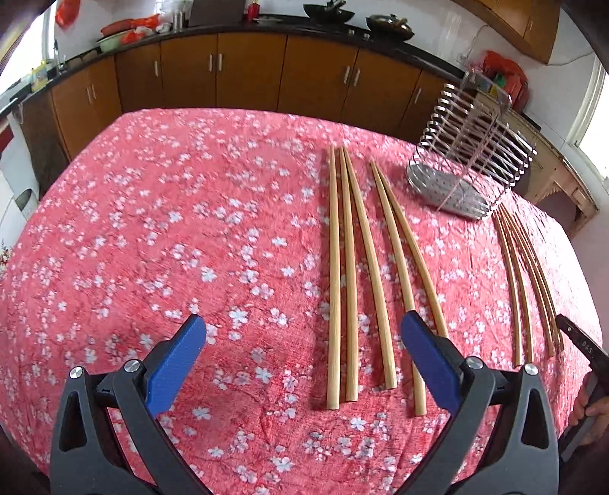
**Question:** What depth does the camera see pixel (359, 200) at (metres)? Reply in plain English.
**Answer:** Pixel (359, 200) lies at roughly 0.215 m from the camera.

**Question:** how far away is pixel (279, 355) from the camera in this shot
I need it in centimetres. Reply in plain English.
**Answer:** From the lens, pixel (279, 355) is about 13.0 cm away.

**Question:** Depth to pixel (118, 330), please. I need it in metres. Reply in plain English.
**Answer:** Pixel (118, 330) is at a depth of 0.113 m.

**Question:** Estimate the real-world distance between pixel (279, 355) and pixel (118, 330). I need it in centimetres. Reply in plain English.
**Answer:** The actual distance between pixel (279, 355) and pixel (118, 330) is close to 11.1 cm.

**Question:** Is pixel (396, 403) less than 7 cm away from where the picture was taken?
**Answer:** no

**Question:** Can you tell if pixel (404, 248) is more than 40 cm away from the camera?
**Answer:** no

